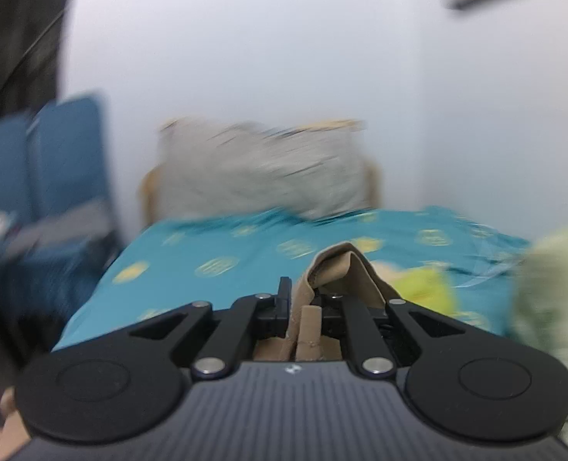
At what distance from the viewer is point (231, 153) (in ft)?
2.71

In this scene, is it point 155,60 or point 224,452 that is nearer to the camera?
point 224,452

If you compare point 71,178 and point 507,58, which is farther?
point 71,178

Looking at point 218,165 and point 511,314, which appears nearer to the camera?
point 511,314

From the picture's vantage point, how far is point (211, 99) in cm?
93.3

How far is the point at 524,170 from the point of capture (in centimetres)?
58.1

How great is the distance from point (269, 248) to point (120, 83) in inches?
34.25

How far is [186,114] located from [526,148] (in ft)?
3.61

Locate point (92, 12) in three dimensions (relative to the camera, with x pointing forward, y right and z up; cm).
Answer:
(73.6, -82.0, 89.0)

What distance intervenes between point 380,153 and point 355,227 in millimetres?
456

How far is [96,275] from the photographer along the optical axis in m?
0.74

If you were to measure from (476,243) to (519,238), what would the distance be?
171 millimetres

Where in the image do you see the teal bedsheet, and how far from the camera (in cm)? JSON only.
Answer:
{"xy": [213, 253], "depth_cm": 63.5}

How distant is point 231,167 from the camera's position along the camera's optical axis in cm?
81.3

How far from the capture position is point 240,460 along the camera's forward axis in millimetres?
34

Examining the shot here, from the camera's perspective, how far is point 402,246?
2.071 ft

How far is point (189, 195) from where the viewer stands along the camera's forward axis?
31.96 inches

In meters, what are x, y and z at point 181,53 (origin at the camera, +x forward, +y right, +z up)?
(0.867, -0.386, 0.644)
